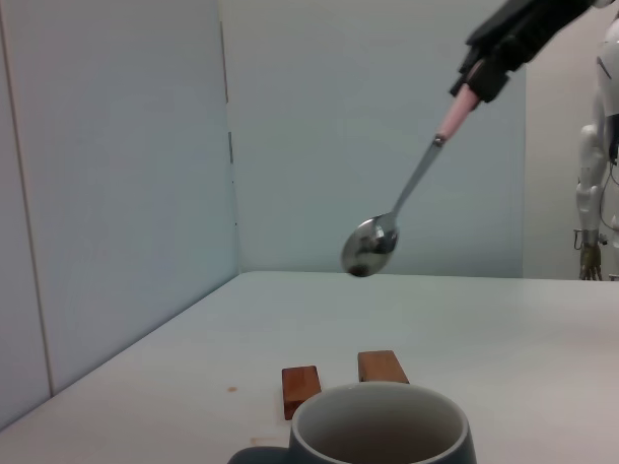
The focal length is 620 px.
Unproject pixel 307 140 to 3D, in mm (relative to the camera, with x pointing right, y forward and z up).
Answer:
(-2, 991, 147)

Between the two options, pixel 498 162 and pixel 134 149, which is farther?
pixel 498 162

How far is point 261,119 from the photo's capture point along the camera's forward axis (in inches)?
39.67

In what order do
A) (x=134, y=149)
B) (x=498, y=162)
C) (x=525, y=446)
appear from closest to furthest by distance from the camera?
(x=525, y=446) → (x=134, y=149) → (x=498, y=162)

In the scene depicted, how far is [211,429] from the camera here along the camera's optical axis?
1.683 feet

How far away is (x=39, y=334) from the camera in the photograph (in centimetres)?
57.6

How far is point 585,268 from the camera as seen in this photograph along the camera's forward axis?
2.936 metres

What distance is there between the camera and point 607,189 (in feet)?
9.425

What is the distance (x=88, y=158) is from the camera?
0.651 m

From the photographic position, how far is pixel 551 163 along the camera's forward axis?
292.0cm

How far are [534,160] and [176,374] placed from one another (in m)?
2.643

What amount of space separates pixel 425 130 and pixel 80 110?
50.4cm

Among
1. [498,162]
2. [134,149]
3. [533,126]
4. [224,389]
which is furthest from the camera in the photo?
[533,126]

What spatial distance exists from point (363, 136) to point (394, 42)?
144 millimetres

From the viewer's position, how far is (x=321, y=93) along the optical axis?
970 millimetres

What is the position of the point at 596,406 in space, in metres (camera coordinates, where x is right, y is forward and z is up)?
(0.234, 0.513, -0.143)

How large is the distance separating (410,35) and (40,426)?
703 millimetres

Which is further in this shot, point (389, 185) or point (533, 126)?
point (533, 126)

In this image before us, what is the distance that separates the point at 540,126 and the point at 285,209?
222.3cm

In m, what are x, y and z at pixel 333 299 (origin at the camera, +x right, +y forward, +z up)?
(0.033, 0.850, -0.092)

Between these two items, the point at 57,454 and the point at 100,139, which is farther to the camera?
the point at 100,139

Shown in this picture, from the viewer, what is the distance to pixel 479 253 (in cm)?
94.2

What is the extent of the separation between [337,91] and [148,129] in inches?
12.70
